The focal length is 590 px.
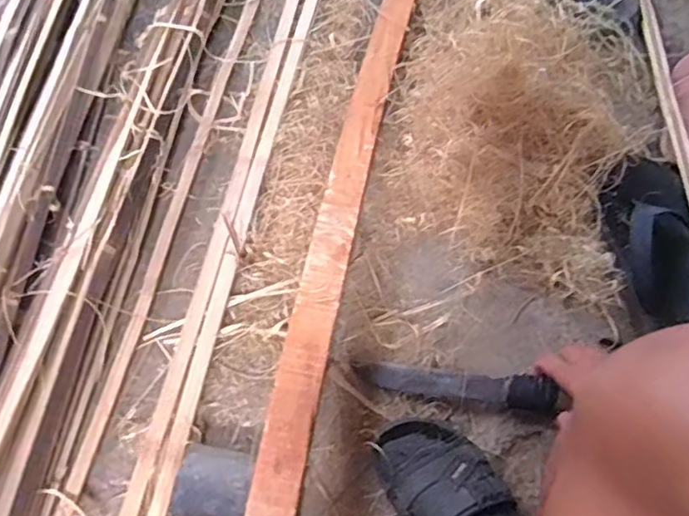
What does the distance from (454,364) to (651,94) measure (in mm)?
493

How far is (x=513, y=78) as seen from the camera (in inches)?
29.20

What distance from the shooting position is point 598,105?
0.779 metres

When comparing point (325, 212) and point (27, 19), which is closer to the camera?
point (325, 212)

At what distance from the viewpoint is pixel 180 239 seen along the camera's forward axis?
0.805 m

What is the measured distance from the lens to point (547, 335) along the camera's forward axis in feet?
2.395

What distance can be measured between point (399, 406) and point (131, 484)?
313mm

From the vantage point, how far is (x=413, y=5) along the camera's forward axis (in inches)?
35.79

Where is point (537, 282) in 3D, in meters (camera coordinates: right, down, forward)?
(0.245, 0.031, 0.754)

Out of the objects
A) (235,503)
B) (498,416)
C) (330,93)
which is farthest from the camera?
(330,93)

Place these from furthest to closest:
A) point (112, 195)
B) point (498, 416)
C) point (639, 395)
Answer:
point (112, 195) > point (498, 416) > point (639, 395)

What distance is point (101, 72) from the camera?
0.887 m

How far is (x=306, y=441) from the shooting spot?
0.609m

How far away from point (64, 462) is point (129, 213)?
0.992ft

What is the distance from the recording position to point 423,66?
2.768 ft

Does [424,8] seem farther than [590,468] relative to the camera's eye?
Yes

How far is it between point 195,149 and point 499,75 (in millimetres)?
433

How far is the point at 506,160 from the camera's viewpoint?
79.2cm

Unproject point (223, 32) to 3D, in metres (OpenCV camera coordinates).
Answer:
(-0.195, -0.363, 0.932)

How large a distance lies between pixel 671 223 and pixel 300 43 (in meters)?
0.582

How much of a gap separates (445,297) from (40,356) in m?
0.482

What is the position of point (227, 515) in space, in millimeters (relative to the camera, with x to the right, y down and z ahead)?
(-117, 258, 608)
